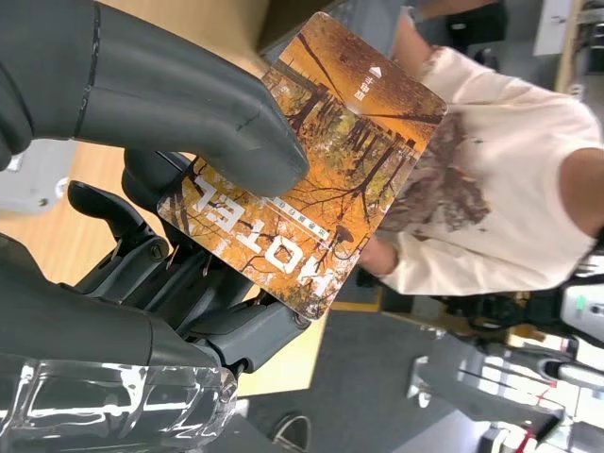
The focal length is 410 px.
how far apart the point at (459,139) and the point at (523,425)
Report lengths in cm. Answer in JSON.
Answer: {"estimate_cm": 283.0}
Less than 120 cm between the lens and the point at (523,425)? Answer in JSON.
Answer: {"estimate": false}
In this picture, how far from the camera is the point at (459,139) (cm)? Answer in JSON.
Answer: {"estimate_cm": 82.2}
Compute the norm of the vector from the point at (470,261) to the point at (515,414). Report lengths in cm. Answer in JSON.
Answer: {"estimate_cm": 274.1}
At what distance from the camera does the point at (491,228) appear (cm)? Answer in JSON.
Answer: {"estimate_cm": 78.1}
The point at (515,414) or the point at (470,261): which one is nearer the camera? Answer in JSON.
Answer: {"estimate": "point at (470,261)"}
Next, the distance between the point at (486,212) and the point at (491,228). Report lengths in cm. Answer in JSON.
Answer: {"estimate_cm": 3.1}
